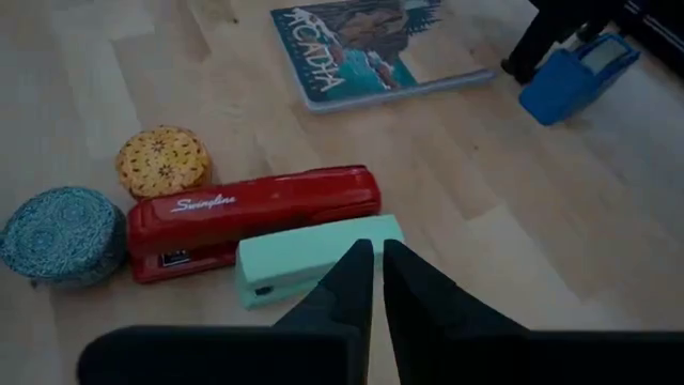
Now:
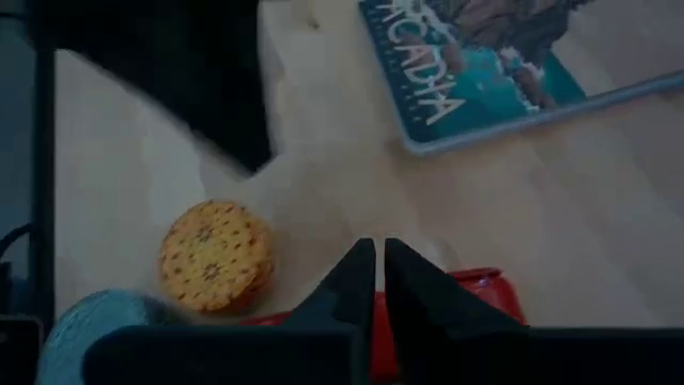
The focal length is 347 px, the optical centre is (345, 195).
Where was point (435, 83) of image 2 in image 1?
[326, 68]
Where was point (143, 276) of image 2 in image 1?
hidden
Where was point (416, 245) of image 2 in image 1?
[314, 168]
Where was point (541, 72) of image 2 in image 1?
[392, 67]
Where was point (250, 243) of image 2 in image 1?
[197, 151]
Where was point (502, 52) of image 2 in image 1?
[369, 54]
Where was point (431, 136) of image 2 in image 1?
[323, 98]
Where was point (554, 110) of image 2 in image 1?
[400, 90]
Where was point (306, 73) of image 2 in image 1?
[228, 53]
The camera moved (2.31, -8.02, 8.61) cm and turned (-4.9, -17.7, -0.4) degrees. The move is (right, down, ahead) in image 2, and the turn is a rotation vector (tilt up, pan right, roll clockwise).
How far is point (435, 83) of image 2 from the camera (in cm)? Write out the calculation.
Match in image 1: (326, 68)
Lens distortion: small
Without the rotation = (326, 68) rotated by (4.9, 17.7, 0.4) degrees = (438, 28)
Disparity in y = 28 - 83 = -55 px
Pixels from centre = 28 - 195 = -167 px
Depth = (focal length × move down - pixels from centre × move ahead) / disparity = (347 × (-8.02) - (-167) × 8.61) / (-55) = (-2782.94 - (-1437.87)) / (-55) = -1345.07 / (-55) = 24.5 cm
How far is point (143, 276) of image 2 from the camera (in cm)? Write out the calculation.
Match in image 1: hidden, so can't triangulate
Estimated depth ≈ 23.1 cm
